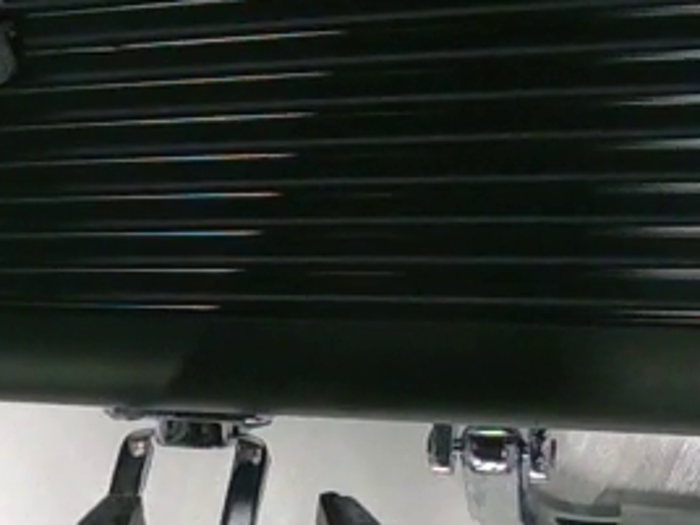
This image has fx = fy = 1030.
The camera depth at point column 447, row 330 is 5.3 inches.
Going straight from point column 144, row 144 to point column 628, row 134 covers 2.4 inches.
In camera coordinates, point column 199, row 74 has a depth of 5.5 inches.
Seen from the camera, point column 628, row 134 lies at a depth of 5.1 inches.
The depth of point column 602, row 293 is 5.1 inches.
The distance of point column 144, row 288 from point column 683, row 312 is about 2.7 inches.
